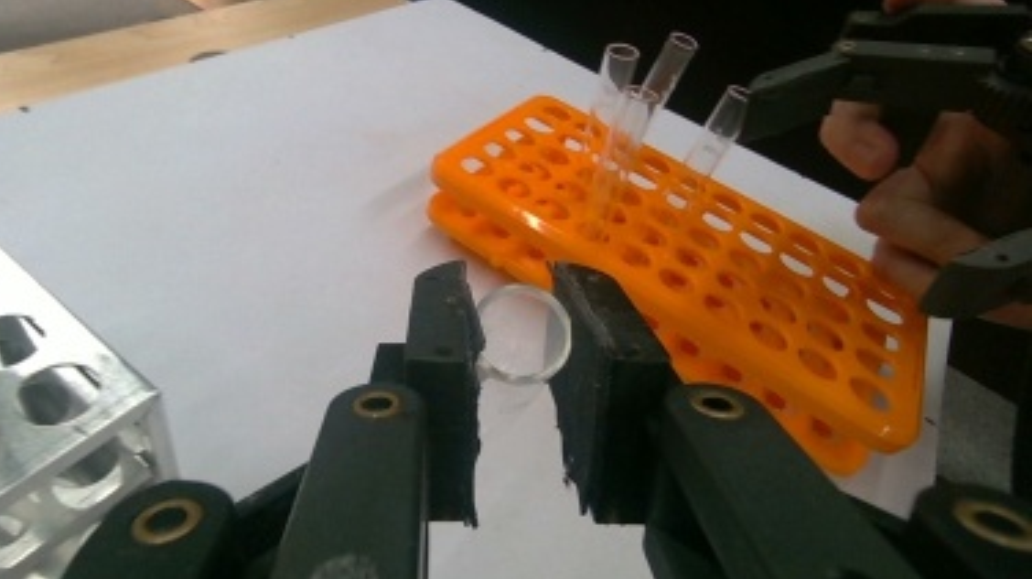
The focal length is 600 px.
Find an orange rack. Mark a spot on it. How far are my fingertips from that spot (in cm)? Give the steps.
Where the fingertips would meet: at (503, 315), depth ≈ 11.2 cm
Orange rack: at (778, 322), depth ≈ 26.7 cm
Ahead = object depth − fingertip depth = 26.7 − 11.2 = 15.5 cm
Right of the fingertips ≈ 13.8 cm
Down from the fingertips ≈ 0.6 cm
Straight-line distance = √(ahead² + right² + down²) = √(15.5² + 13.8² + 0.6²) = 20.8 cm
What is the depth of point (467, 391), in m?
0.081
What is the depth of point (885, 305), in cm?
29.9
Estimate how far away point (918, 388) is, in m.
0.252
